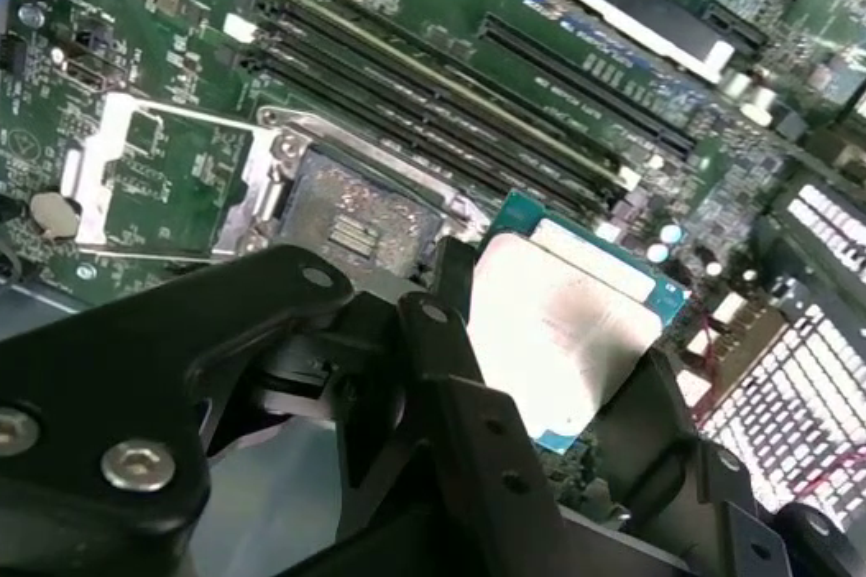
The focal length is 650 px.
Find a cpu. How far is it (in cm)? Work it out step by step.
Position in the image: (569, 329)
Endpoints: (472, 280), (627, 376)
Span in pixels = √((627 − 472)² + (376 − 280)²) = 182 px
Real span ≈ 4.3 cm
Distance = focal length × real span / span in pixels = 650 × 4.3 / 182 = 15.4 cm
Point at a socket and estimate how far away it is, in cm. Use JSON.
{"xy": [360, 222], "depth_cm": 26.9}
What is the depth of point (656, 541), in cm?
11.4
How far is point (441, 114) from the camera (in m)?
0.246
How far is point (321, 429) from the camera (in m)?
0.319
